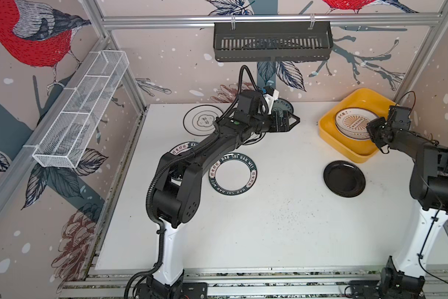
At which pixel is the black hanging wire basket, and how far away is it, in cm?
(253, 42), 107.8 cm
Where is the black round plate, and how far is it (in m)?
(342, 177), 0.968 m
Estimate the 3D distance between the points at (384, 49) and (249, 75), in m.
0.60
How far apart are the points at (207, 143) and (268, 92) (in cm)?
30.8
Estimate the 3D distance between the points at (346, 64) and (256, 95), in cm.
55.3
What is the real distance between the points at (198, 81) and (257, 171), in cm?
48.4
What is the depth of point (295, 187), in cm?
96.7
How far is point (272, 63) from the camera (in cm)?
111.9
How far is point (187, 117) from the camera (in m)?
1.17
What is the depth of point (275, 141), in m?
1.09
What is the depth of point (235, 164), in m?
1.02
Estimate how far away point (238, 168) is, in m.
1.00
